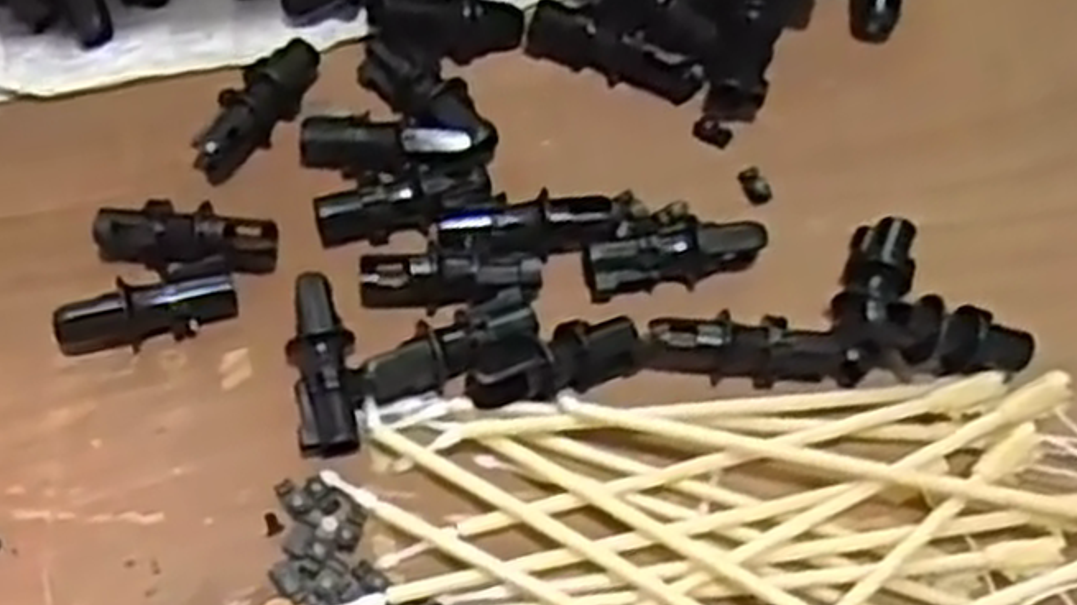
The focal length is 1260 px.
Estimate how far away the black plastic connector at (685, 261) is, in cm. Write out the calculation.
Endpoints: (584, 280), (767, 234)
True size ≈ 7.1 cm
Apparent size = √((767 - 584)² + (280 - 234)²) = 189 px
Depth = focal length · true size / apparent size = 1260 · 7.1 / 189 = 47.3 cm
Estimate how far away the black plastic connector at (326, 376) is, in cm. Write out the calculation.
Endpoints: (315, 271), (327, 457)
True size ≈ 6.8 cm
Apparent size = √((327 - 315)² + (457 - 271)²) = 186 px
Depth = focal length · true size / apparent size = 1260 · 6.8 / 186 = 46.1 cm
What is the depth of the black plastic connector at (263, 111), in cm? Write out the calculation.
Endpoints: (313, 46), (196, 169)
True size ≈ 6.7 cm
Apparent size = √((313 - 196)² + (169 - 46)²) = 170 px
Depth = focal length · true size / apparent size = 1260 · 6.7 / 170 = 49.7 cm
